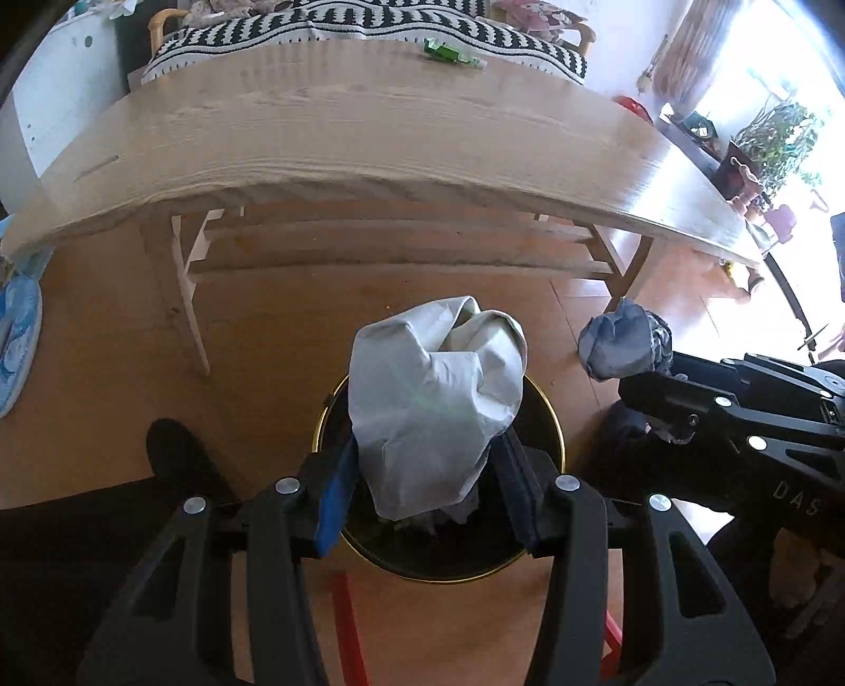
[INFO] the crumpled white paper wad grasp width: 52 millimeters
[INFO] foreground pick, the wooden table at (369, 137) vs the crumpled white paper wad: the crumpled white paper wad
